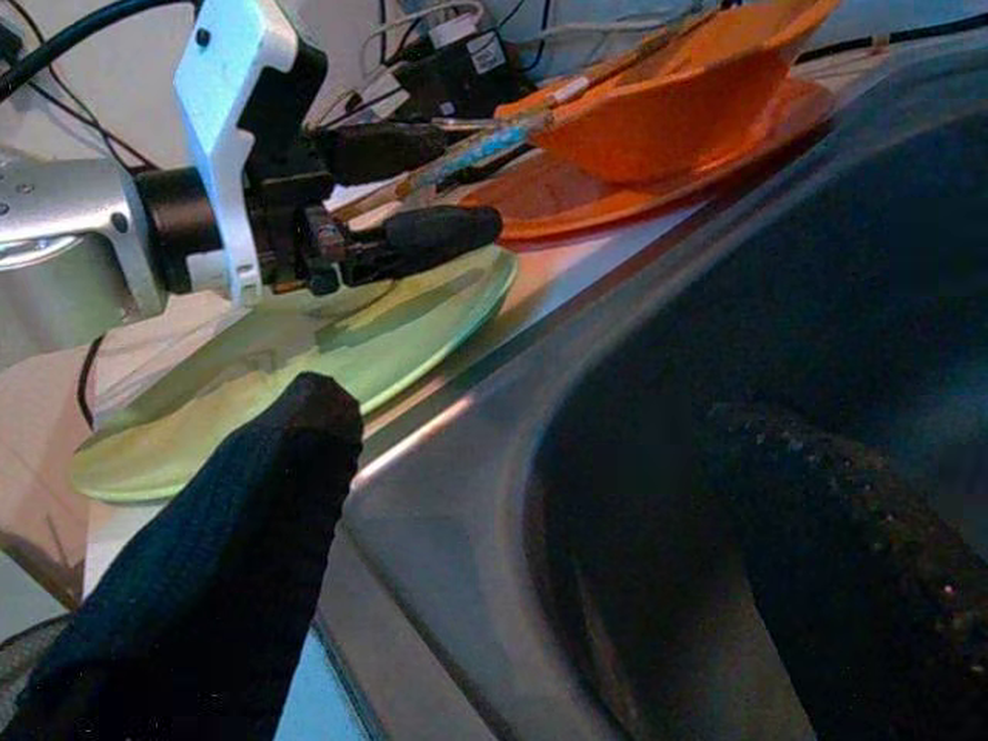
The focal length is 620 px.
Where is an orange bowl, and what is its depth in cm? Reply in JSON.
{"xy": [684, 111], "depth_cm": 29.7}
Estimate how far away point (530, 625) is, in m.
0.14
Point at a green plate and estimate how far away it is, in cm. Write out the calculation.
Location: (152, 446)
Endpoints: (73, 463), (512, 277)
Apparent span = √((512 − 73)² + (463 − 277)²) = 477 px
Actual span ≈ 22.1 cm
Depth = focal length × actual span ÷ apparent span = 620 × 22.1 ÷ 477 = 28.7 cm
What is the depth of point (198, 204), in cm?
21.6
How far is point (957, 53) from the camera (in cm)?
33.7
